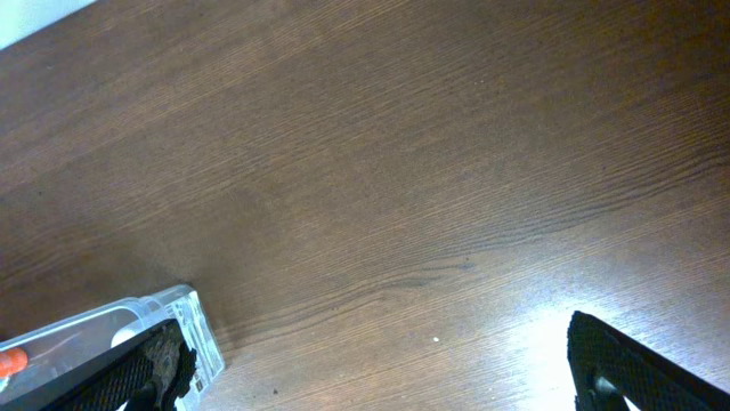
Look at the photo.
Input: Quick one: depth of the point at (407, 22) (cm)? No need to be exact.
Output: ~38 centimeters
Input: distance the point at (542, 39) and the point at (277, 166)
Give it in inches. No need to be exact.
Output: ~12 inches
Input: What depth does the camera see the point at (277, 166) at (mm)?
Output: ~395 millimeters
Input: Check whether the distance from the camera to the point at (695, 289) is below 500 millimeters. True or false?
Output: true
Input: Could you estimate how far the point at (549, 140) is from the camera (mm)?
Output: ~368 millimeters
